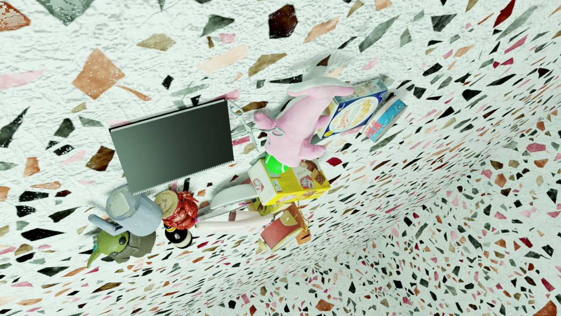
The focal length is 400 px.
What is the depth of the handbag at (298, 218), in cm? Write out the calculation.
Edge pixels: (291, 202), (308, 241)
Actual span: about 13.8 cm
Span in pixels = sqrt((308 - 291)^2 + (241 - 202)^2) = 43 px
Distance from the camera = focal length * actual span / span in pixels = 400 * 13.8 / 43 = 128.4 cm
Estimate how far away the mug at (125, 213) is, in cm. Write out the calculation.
Edge pixels: (109, 195), (155, 230)
Actual span: about 12.5 cm
Span in pixels = sqrt((155 - 109)^2 + (230 - 195)^2) = 58 px
Distance from the camera = focal length * actual span / span in pixels = 400 * 12.5 / 58 = 86.2 cm
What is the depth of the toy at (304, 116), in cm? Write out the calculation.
Edge pixels: (328, 76), (286, 165)
Actual span: about 20.5 cm
Span in pixels = sqrt((328 - 286)^2 + (165 - 76)^2) = 98 px
Distance from the camera = focal length * actual span / span in pixels = 400 * 20.5 / 98 = 83.7 cm
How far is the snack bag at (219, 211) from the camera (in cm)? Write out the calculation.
Edge pixels: (194, 220), (251, 201)
Actual span: about 17.1 cm
Span in pixels = sqrt((251 - 194)^2 + (220 - 201)^2) = 60 px
Distance from the camera = focal length * actual span / span in pixels = 400 * 17.1 / 60 = 114.0 cm
